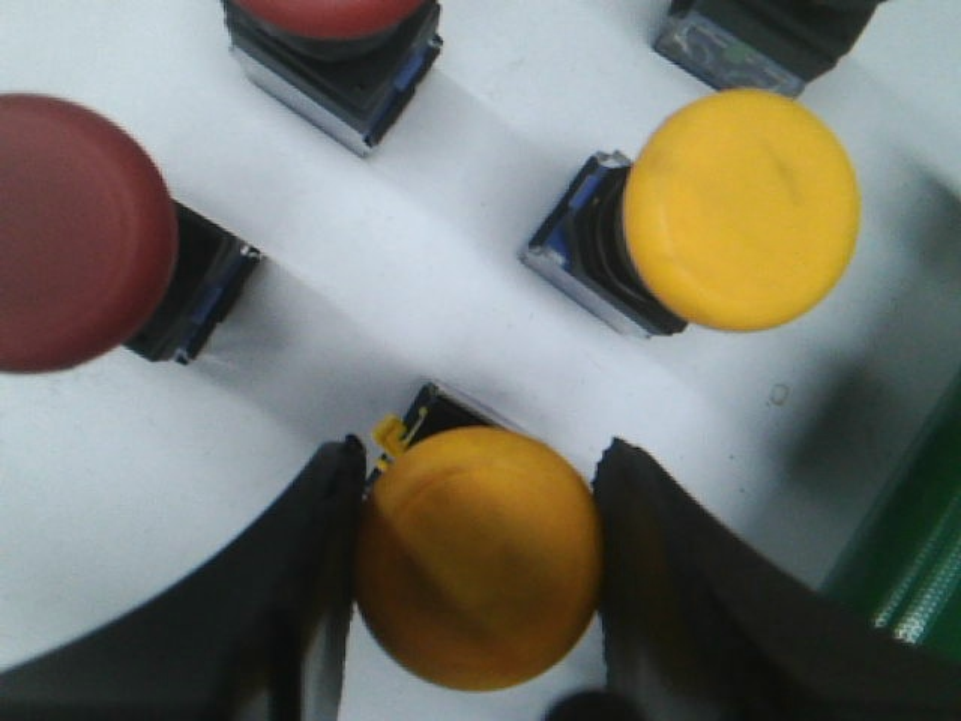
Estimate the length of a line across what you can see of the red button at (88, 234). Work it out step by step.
Actual span ≈ 3.3 cm
Endpoints: (88, 111), (88, 358)
Span in the image = 358 − 111 = 247 px
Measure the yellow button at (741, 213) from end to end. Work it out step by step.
Actual span ≈ 3.8 cm
Endpoints: (741, 90), (741, 329)
Span in the image = 329 − 90 = 239 px
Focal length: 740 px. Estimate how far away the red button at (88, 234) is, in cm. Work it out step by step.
Distance from the camera = focal length × actual span / span in the image = 740 × 3.3 / 247 = 9.9 cm
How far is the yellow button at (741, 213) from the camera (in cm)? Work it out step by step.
Distance from the camera = focal length × actual span / span in the image = 740 × 3.8 / 239 = 11.8 cm
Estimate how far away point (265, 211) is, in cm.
17.8
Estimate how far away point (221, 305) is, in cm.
15.8
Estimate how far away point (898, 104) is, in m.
0.206
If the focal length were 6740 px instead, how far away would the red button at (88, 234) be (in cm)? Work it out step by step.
Distance from the camera = focal length × actual span / span in the image = 6740 × 3.3 / 247 = 90.0 cm
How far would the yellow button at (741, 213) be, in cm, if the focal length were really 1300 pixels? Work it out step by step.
Distance from the camera = focal length × actual span / span in the image = 1300 × 3.8 / 239 = 20.7 cm
